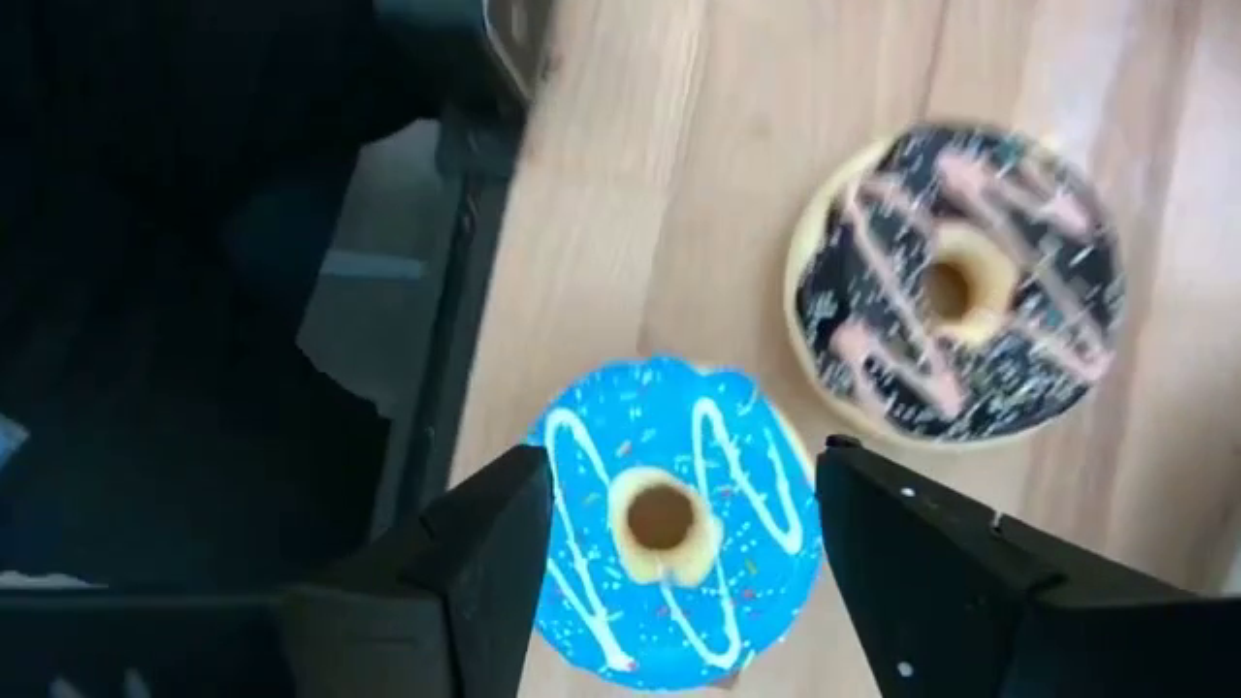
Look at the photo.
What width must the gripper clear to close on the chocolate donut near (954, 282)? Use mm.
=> 79 mm
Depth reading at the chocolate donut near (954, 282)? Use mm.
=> 161 mm
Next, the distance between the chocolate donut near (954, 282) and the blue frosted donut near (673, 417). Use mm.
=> 81 mm
